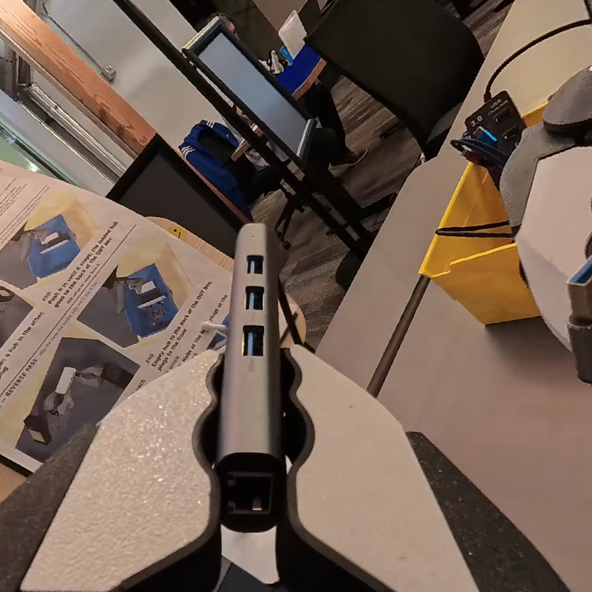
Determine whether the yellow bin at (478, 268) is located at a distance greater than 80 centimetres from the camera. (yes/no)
no

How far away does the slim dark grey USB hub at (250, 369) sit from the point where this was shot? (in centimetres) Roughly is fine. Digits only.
10

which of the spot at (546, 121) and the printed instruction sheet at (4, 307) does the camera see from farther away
printed instruction sheet at (4, 307)

